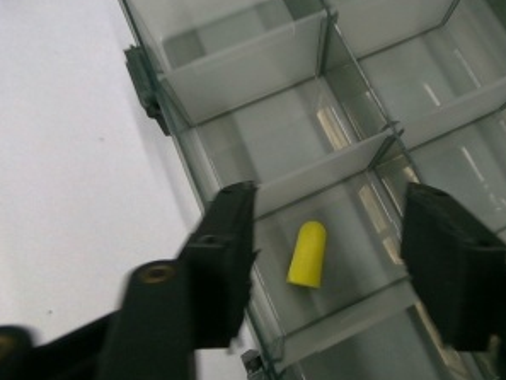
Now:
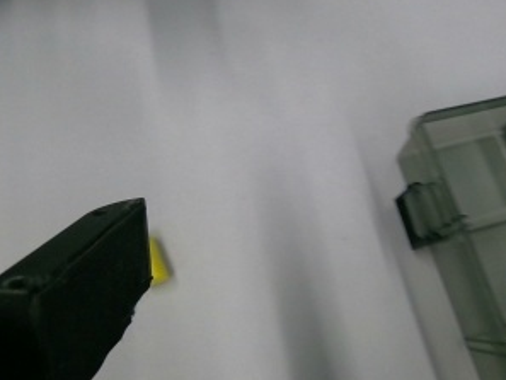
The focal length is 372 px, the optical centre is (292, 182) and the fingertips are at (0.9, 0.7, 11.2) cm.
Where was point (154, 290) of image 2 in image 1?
out of view
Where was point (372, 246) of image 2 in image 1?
[130, 140]
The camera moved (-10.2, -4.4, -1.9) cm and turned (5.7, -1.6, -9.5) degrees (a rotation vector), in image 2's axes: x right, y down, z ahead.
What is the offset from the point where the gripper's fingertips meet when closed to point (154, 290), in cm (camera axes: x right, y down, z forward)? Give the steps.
Match in image 1: out of view, so can't triangulate
Depth ≈ 17.5 cm
Right of the camera = (x - centre x) × depth / focal length = (154 - 292) × 17.5 / 372 = -6.5 cm
Down from the camera = (y - centre y) × depth / focal length = (290 - 182) × 17.5 / 372 = 5.1 cm
Offset = (right, down, depth) - fingertips = (-6.5, 5.1, 17.5) - (0.9, 0.7, 11.2) = (-7.4, 4.4, 6.3) cm
Would the fingertips close on that exact spot? no
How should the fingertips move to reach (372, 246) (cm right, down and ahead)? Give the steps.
Match in image 1: (130, 140)
Lens distortion: small
Corrected for the turn = (130, 140) rotated by (-5.7, 1.6, 9.5) degrees = (150, 153)
Disparity in x = 150 - 372 = -222 px
Pixels from centre = 150 - 292 = -142 px
Depth = (focal length × move right - pixels from centre × move ahead) / disparity = (372 × (-10.2) - (-142) × (-1.9)) / (-222) = (-3794.4 - 269.8) / (-222) = -4064.2 / (-222) = 18.3 cm
Right of the camera = (x - centre x) × depth / focal length = (372 - 292) × 18.3 / 372 = 3.9 cm
Down from the camera = (y - centre y) × depth / focal length = (246 - 182) × 18.3 / 372 = 3.1 cm
Offset = (right, down, depth) - fingertips = (3.9, 3.1, 18.3) - (0.9, 0.7, 11.2) = (3.0, 2.4, 7.1) cm
Would the fingertips close on that exact spot? no
